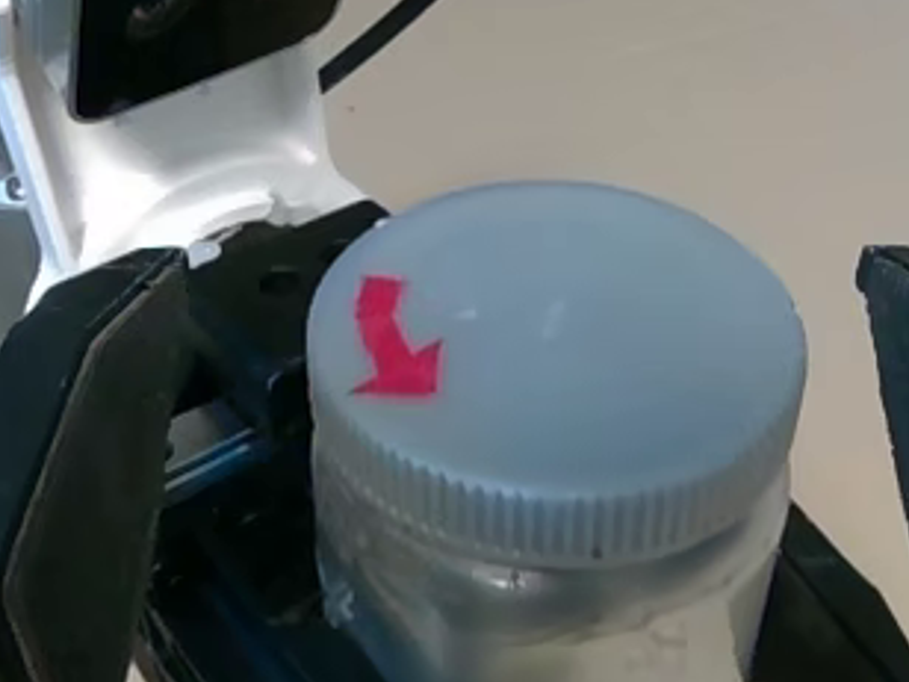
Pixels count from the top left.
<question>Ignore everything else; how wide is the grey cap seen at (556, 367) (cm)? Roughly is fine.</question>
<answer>It's about 5 cm across.</answer>
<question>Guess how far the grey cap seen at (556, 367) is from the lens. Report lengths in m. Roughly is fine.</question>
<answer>Around 0.12 m.</answer>
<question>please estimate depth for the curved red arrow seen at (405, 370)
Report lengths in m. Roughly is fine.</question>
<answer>Looks like 0.12 m.</answer>
